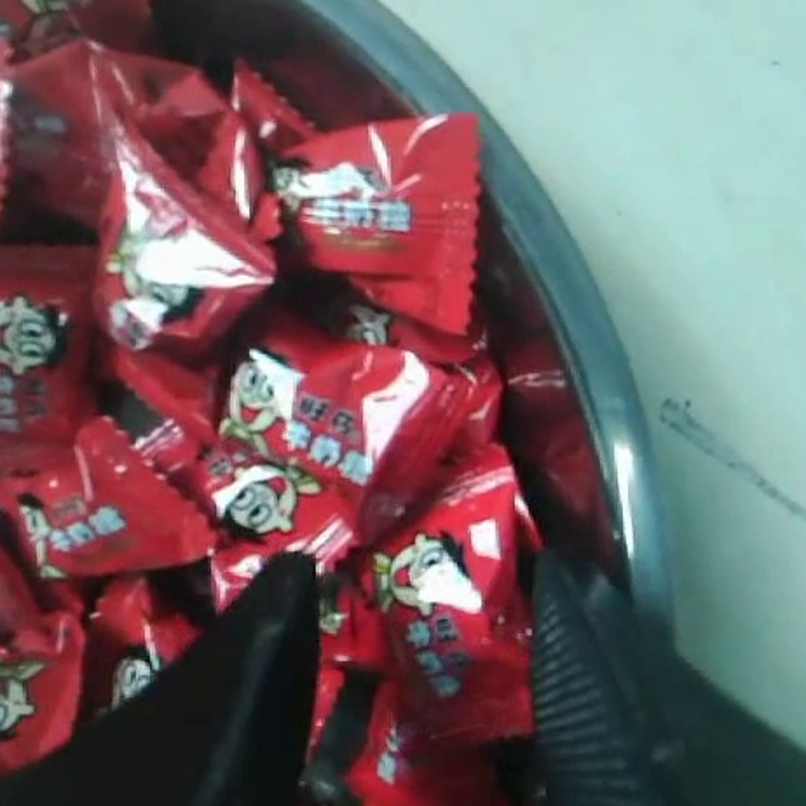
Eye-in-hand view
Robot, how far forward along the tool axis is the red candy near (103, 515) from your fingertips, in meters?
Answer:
0.016 m
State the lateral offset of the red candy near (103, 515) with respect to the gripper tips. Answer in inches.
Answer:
1.9 in to the left
